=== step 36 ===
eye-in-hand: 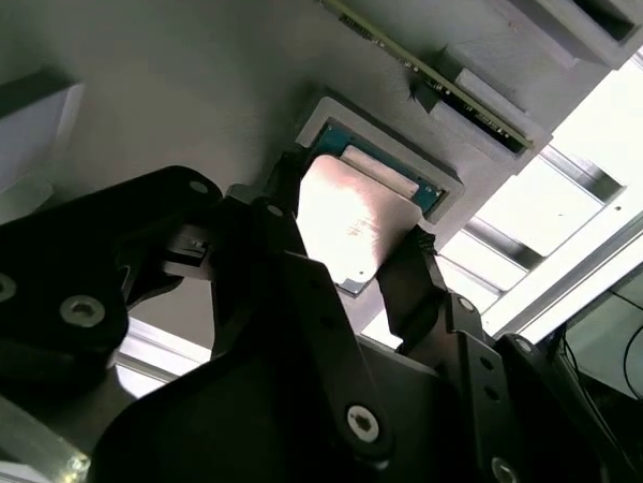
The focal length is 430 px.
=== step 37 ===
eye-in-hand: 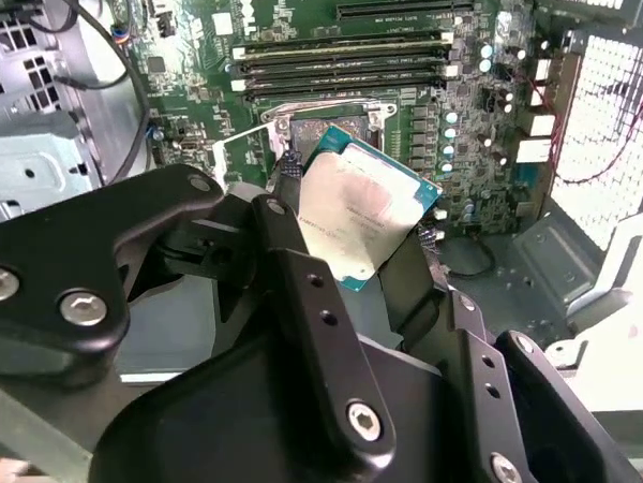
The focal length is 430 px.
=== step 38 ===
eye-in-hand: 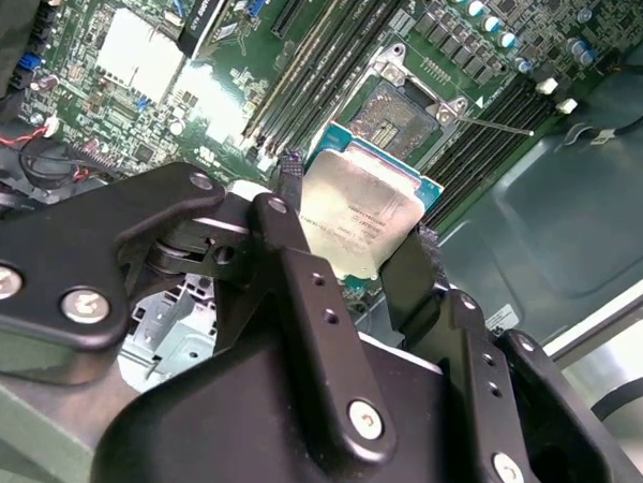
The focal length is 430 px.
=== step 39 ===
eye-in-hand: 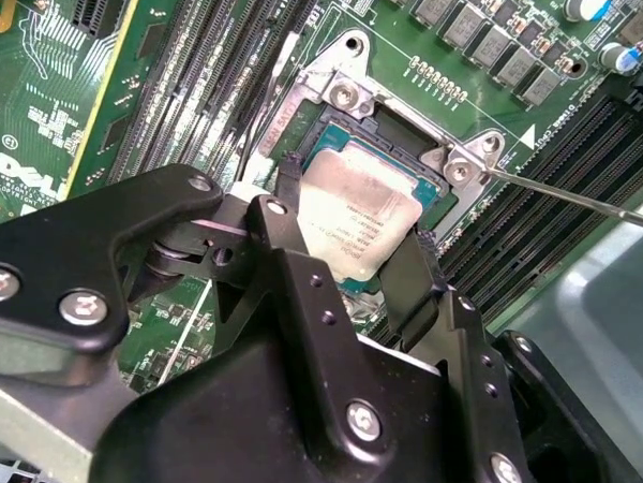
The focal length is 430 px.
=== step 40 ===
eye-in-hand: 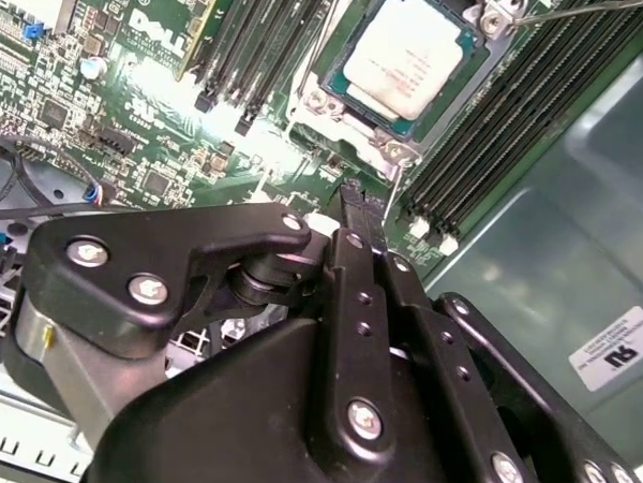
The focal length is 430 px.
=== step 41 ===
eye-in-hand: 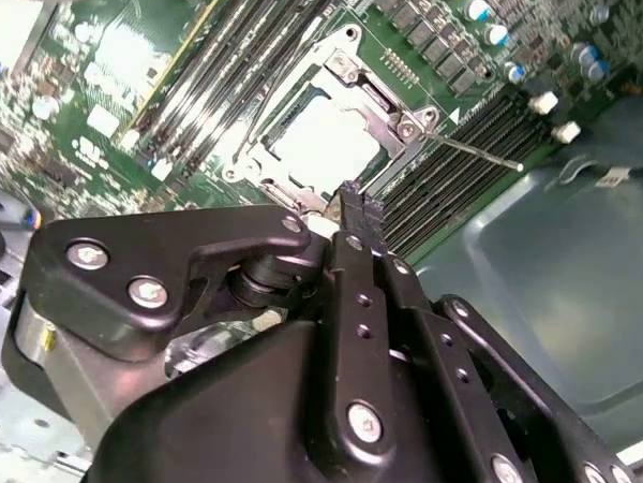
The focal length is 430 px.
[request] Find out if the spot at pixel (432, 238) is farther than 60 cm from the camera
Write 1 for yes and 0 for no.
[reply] 0
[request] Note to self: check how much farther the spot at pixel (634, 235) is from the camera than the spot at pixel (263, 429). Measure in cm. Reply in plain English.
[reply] The spot at pixel (634, 235) is farther by 10.4 cm.
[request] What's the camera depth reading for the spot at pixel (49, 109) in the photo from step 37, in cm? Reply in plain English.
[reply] It's roughly 31.2 cm from the lens.
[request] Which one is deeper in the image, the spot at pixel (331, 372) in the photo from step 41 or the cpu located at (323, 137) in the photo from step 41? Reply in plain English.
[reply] Looks like the cpu located at (323, 137) in the photo from step 41.
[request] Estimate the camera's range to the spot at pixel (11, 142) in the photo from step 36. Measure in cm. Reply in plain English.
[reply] 11.7 cm from the camera.
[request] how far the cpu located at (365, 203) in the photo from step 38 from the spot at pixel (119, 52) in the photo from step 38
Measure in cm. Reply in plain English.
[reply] I get 21.2 cm.
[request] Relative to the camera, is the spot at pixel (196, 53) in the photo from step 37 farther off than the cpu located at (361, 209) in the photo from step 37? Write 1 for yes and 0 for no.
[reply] 1
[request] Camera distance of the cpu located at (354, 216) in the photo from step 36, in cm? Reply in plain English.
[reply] Its depth is about 14.7 cm.
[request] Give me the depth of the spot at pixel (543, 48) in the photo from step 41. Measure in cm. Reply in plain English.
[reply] Maybe 19.9 cm.
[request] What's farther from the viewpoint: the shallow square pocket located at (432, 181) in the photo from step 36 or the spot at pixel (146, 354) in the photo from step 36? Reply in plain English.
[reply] The spot at pixel (146, 354) in the photo from step 36 is more distant.
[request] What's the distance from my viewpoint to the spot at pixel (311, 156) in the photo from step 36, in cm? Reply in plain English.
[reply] Its depth is about 13.8 cm.
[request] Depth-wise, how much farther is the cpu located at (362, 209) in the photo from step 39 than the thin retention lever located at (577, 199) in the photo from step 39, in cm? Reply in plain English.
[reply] I'd say 3.4 cm.
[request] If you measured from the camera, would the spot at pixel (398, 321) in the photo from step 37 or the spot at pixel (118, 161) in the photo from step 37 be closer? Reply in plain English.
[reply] The spot at pixel (398, 321) in the photo from step 37, by the look of it.
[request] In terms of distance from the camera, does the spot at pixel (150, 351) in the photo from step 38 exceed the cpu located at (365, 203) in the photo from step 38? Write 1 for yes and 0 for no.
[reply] 1
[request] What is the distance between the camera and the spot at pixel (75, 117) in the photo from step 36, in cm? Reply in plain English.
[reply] Its depth is about 14.4 cm.
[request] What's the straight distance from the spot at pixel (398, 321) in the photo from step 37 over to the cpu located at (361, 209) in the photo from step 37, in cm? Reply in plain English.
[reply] Estimated: 3.8 cm.
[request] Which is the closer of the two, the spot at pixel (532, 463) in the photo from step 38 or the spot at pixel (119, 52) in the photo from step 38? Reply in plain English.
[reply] The spot at pixel (532, 463) in the photo from step 38, it seems.
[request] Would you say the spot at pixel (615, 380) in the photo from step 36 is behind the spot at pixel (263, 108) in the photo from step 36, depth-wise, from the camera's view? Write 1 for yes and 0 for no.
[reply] 1
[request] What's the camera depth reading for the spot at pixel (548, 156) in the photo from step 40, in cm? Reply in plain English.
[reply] It's roughly 21.9 cm from the lens.
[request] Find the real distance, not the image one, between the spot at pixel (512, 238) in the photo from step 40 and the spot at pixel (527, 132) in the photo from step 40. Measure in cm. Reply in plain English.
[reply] 5.4 cm or so.
